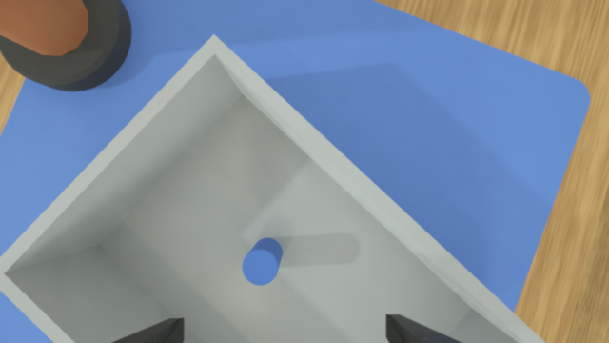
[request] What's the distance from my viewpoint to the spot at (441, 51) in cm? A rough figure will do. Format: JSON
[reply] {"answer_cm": 25}
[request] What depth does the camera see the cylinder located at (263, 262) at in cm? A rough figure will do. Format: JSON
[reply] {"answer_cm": 20}
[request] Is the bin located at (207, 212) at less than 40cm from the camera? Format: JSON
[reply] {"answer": true}
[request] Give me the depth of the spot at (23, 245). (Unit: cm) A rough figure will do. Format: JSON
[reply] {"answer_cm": 16}
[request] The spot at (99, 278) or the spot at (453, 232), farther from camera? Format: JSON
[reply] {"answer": "spot at (453, 232)"}
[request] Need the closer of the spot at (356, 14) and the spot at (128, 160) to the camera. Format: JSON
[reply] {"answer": "spot at (128, 160)"}
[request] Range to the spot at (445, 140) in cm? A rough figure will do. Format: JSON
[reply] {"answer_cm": 24}
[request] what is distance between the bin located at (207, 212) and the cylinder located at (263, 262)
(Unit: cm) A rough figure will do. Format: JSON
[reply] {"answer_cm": 7}
